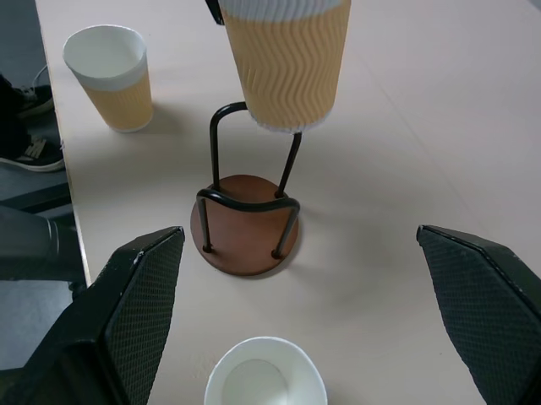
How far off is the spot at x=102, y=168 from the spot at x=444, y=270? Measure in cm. Straight line: 35.9 cm.
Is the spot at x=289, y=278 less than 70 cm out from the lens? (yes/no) yes
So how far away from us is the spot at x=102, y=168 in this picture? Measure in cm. Around 36.2 cm.
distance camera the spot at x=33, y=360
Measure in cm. Close to 5.2 cm.
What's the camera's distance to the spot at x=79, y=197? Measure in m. Around 0.343 m.
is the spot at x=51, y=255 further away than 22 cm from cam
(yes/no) yes
